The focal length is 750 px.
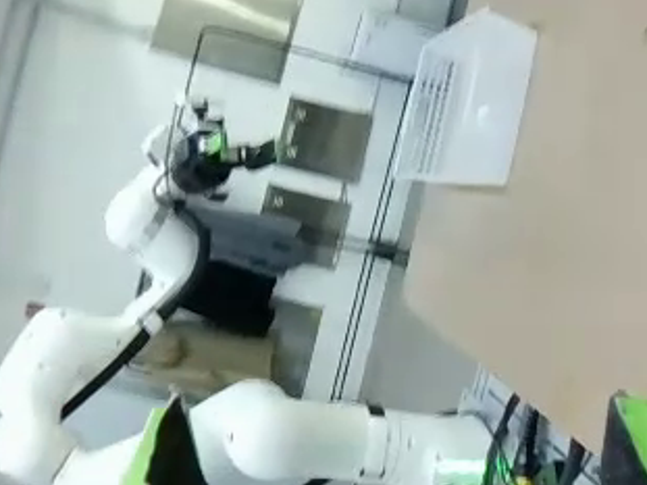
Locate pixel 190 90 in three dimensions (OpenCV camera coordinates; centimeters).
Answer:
(-72.8, -81.2, 399.8)

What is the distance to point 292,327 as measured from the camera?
164.85 inches

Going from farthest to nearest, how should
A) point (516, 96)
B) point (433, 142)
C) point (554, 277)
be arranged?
point (433, 142) → point (516, 96) → point (554, 277)

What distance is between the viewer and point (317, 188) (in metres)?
4.122

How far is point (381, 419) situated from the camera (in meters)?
1.030

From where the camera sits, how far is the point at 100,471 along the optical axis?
914mm

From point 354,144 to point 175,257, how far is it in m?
3.041

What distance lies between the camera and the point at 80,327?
1.057 metres

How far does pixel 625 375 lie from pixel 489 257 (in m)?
0.345

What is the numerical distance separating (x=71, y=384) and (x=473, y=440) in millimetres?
570

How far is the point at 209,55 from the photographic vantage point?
3.990 metres

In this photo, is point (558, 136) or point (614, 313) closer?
point (614, 313)

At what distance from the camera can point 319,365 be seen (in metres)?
4.223

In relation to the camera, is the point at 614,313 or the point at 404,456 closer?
the point at 614,313

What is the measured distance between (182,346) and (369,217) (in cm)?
124.3

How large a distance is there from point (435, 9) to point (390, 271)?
4.923ft

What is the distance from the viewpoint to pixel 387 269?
4194 millimetres

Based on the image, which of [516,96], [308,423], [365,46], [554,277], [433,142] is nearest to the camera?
[554,277]

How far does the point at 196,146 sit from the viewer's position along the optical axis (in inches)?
42.37

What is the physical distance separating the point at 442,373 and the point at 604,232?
2.543m

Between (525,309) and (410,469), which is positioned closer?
(525,309)

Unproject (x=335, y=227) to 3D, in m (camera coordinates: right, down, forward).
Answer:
(0.067, -0.078, 4.152)

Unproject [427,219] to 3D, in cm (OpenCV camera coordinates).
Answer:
(16.0, -3.5, 116.0)
